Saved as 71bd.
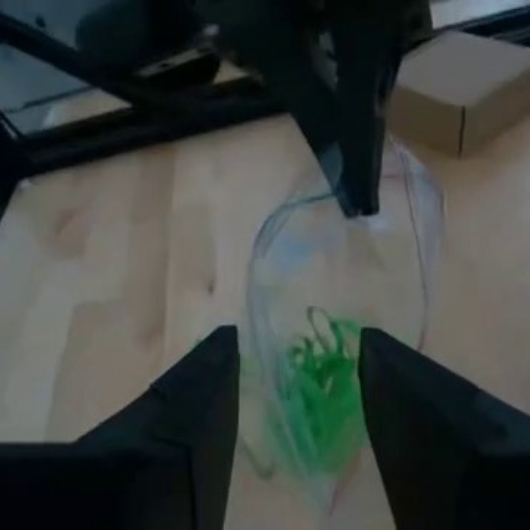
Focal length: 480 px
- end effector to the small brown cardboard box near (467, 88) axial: 0.334m
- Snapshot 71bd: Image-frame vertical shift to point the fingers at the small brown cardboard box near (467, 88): Up
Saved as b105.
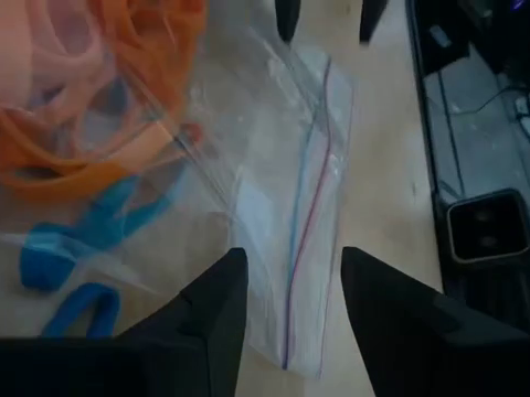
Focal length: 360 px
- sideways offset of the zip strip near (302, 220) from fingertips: 0.006m to the right
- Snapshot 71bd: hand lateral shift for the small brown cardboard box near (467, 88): 0.174m to the right
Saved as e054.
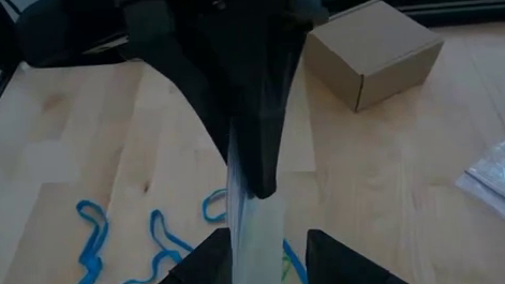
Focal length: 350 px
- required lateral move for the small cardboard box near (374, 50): Right
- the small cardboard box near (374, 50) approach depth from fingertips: 0.301m
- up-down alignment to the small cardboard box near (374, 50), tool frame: 0.061m up
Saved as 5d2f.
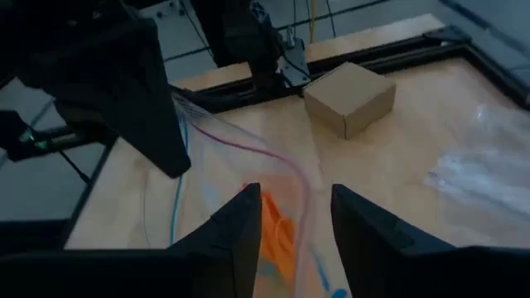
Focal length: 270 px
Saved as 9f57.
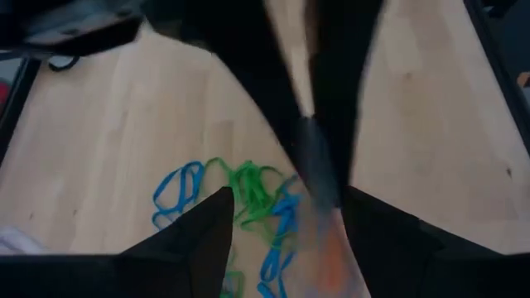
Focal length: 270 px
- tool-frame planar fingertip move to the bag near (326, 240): 0.055m to the right, 0.136m down
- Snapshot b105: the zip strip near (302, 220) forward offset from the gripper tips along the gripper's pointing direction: 0.049m
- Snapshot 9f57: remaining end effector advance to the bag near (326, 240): 0.146m
